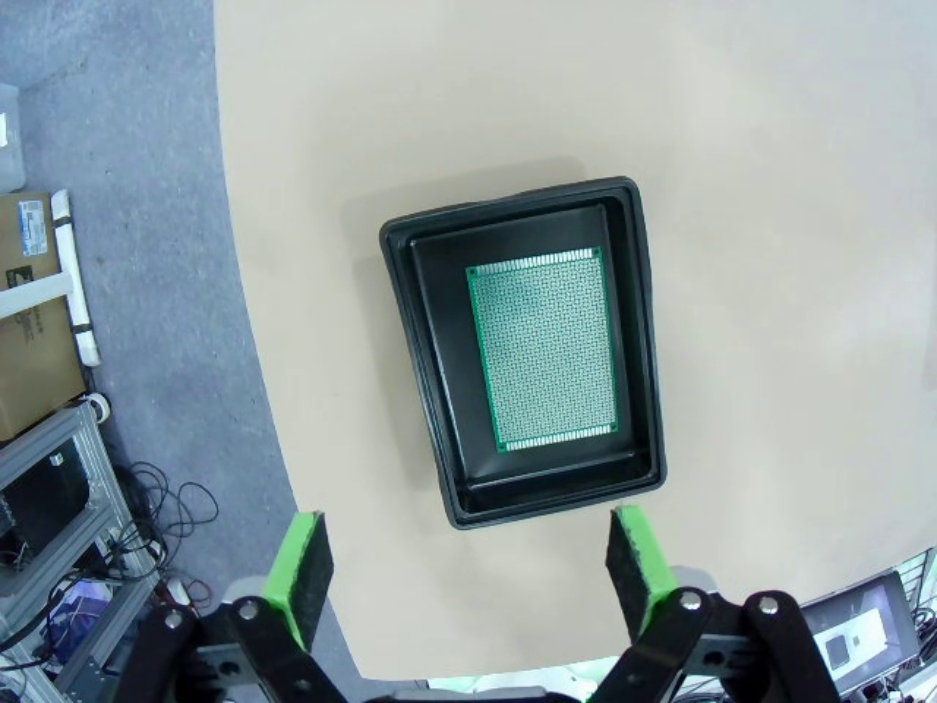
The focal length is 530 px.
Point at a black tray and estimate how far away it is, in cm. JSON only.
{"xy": [489, 486], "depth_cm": 33.5}
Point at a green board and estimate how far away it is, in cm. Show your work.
Location: (538, 306)
Endpoints: (482, 360), (609, 338)
Size in pixels = sqrt((609 - 482)^2 + (360 - 338)^2) = 129 px
Physical size ≈ 7.8 cm
Distance = focal length * physical size / size in pixels = 530 * 7.8 / 129 = 32.0 cm
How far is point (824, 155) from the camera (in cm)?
27.7
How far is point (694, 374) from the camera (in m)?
0.322
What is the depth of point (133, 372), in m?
1.205
